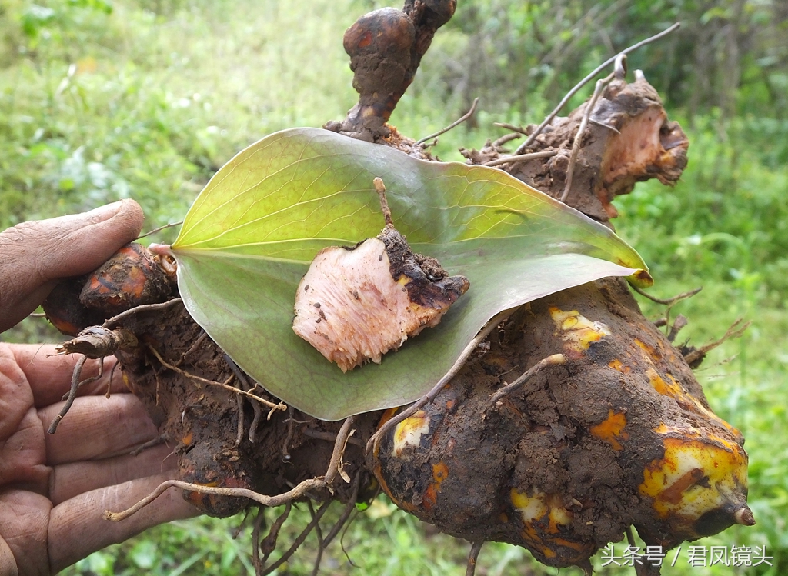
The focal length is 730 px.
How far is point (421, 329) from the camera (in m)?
0.233
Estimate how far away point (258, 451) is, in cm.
25.0
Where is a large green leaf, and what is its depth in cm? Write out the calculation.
Location: (345, 207)
Opposite edges: (179, 266), (629, 247)
Size in the image = sqrt((629 - 179)^2 + (266 - 247)^2) = 450 px
Real size ≈ 15.1 cm
Distance = focal length * real size / size in the image = 730 * 15.1 / 450 = 24.5 cm
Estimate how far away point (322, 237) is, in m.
0.251
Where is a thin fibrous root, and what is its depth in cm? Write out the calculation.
Location: (248, 491)
Opposite edges: (105, 515), (339, 463)
Size in the image = sqrt((339 - 105)^2 + (515 - 463)^2) = 240 px
Real size ≈ 7.2 cm
Distance = focal length * real size / size in the image = 730 * 7.2 / 240 = 21.9 cm
